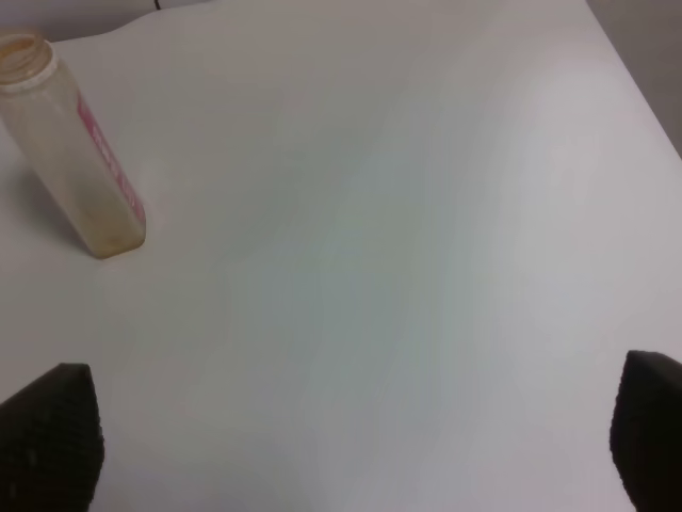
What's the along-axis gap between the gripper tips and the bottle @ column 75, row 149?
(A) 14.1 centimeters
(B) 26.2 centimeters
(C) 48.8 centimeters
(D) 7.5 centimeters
(B) 26.2 centimeters
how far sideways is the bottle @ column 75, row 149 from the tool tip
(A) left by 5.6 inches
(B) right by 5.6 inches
(A) left by 5.6 inches
